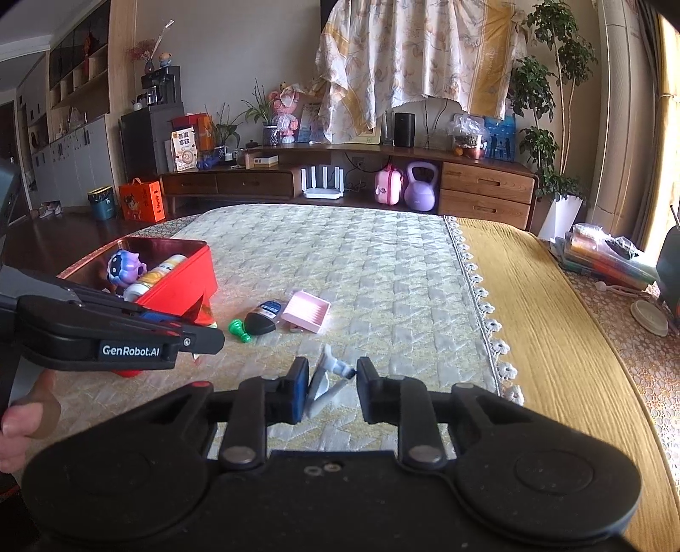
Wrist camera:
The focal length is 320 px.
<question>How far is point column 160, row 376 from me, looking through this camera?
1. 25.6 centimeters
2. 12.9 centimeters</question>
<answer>1</answer>
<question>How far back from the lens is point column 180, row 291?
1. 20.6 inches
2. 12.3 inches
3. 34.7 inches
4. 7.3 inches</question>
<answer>2</answer>
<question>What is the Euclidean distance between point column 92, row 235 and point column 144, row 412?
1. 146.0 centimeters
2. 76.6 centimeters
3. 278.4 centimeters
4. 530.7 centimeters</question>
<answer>3</answer>
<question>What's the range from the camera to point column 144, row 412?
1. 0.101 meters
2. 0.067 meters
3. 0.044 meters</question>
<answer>2</answer>
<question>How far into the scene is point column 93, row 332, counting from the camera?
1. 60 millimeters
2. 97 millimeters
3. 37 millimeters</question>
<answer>2</answer>
